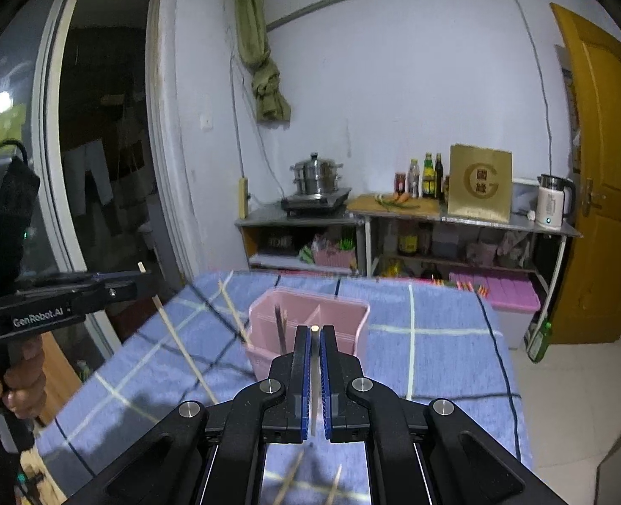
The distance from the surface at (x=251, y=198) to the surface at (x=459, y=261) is 128.3 centimeters.
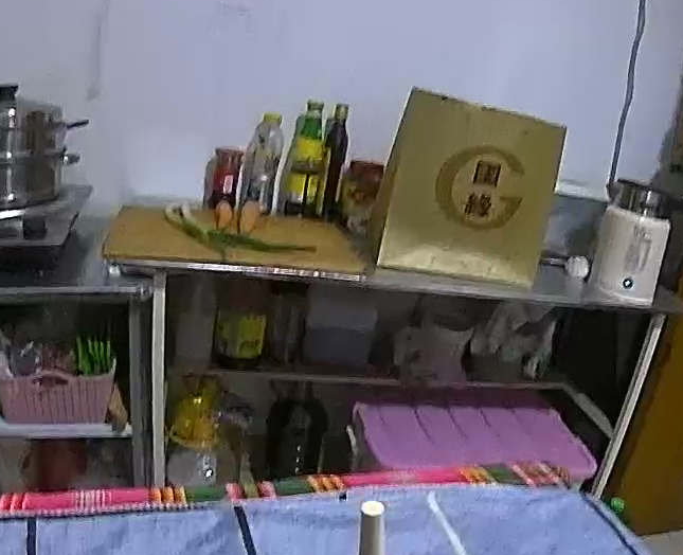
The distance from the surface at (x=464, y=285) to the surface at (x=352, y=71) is 60.9 centimeters.
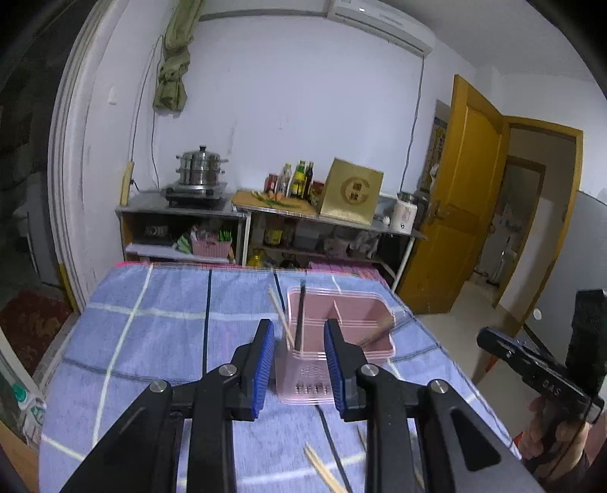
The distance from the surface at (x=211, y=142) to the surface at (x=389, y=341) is 153.4 centimeters.
